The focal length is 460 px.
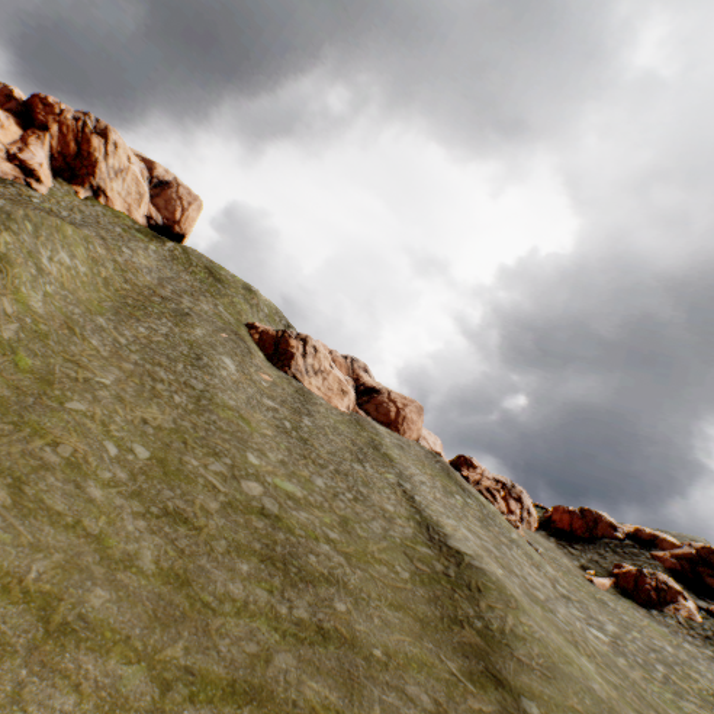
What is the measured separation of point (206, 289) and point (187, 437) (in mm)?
40838

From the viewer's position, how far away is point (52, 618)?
1127cm

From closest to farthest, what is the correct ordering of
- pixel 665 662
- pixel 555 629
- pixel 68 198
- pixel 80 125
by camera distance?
1. pixel 555 629
2. pixel 665 662
3. pixel 68 198
4. pixel 80 125

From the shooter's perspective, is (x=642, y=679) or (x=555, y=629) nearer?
(x=555, y=629)

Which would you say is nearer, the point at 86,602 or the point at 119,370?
the point at 86,602

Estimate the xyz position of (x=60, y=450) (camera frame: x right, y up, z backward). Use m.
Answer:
(-11.11, -3.49, -17.30)

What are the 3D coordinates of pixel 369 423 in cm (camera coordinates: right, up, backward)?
(132, -730, -5195)

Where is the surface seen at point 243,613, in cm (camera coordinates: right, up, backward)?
(-370, -827, -1524)

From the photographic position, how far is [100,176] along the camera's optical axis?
60.6 meters

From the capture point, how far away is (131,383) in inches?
1033

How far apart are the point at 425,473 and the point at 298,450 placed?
610 inches

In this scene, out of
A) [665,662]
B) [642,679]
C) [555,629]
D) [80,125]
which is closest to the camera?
[555,629]

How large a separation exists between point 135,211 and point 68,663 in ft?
217

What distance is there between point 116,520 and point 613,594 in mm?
45666

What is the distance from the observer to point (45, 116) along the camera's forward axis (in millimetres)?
56457

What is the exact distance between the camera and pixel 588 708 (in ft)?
61.0

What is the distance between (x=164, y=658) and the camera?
12.2 meters

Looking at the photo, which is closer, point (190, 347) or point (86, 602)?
point (86, 602)

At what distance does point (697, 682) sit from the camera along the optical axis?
3072 centimetres

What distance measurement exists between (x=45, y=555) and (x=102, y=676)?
3.98 m

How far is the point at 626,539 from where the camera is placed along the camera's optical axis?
187ft

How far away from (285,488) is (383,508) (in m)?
7.45

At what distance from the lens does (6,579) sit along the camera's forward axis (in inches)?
453
